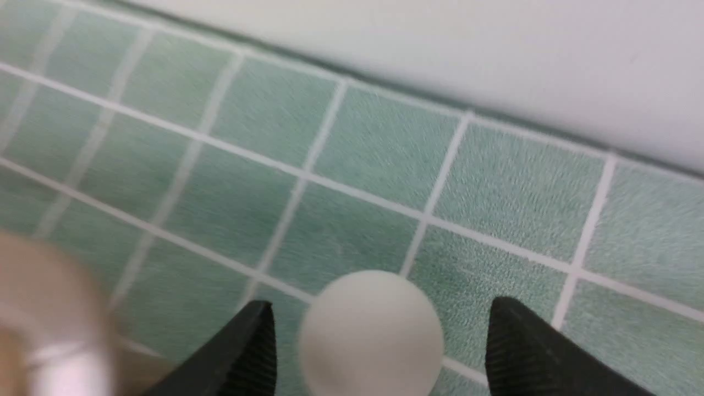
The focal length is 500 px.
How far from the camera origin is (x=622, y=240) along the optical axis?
0.159 m

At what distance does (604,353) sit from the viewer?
0.492ft

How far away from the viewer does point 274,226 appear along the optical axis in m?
0.191

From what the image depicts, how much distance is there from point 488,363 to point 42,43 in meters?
0.268

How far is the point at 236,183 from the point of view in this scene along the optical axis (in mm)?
201

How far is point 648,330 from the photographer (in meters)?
0.149

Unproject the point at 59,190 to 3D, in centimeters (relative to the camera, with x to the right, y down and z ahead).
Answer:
(-13.5, -0.8, 22.4)

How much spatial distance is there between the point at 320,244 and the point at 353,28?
0.083m

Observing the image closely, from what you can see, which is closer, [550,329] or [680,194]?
[550,329]

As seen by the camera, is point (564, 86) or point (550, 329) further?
point (564, 86)

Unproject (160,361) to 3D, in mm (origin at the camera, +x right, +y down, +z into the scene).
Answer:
(-74, 56, 183)

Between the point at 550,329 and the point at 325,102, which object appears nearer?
the point at 550,329

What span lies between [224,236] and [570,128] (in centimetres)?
13.4

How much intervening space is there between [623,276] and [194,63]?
0.630 ft

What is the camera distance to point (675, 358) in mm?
145

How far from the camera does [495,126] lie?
18.0 centimetres

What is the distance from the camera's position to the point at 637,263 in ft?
0.511
